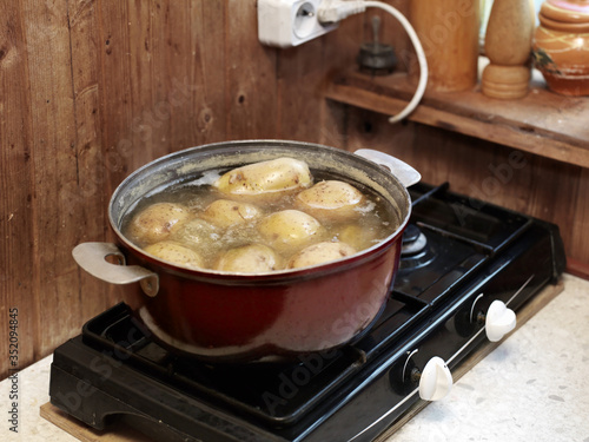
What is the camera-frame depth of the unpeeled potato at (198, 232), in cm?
109.1
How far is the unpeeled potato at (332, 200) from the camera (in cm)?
116.8
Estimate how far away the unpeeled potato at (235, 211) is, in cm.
113.2
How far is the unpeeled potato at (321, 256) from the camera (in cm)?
102.1
